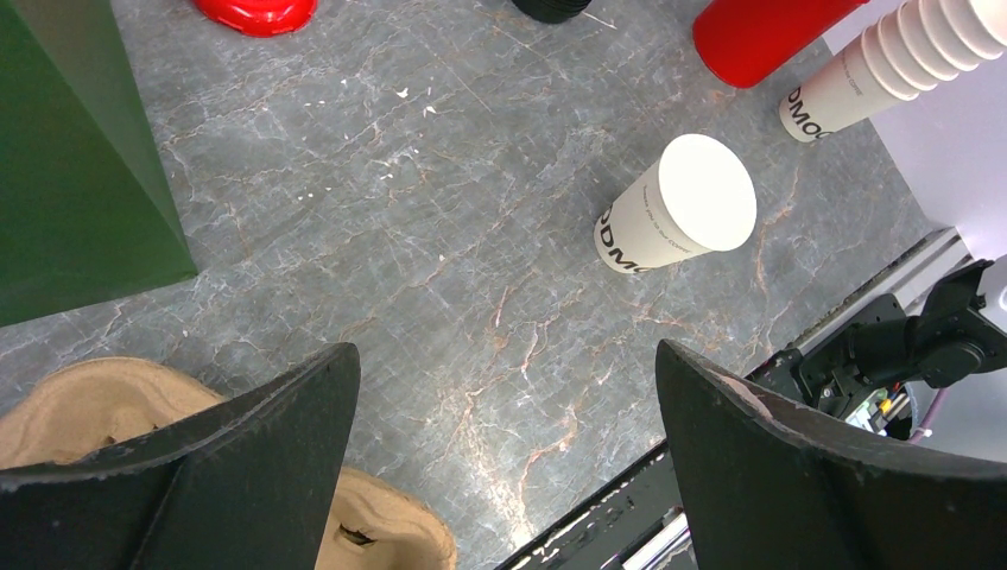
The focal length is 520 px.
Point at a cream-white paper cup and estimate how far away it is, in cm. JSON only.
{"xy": [679, 216], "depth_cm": 34.8}
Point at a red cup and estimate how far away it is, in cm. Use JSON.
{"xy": [749, 32], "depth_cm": 52.7}
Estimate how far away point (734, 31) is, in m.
0.537
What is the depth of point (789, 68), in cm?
63.6
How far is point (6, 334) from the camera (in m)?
0.282
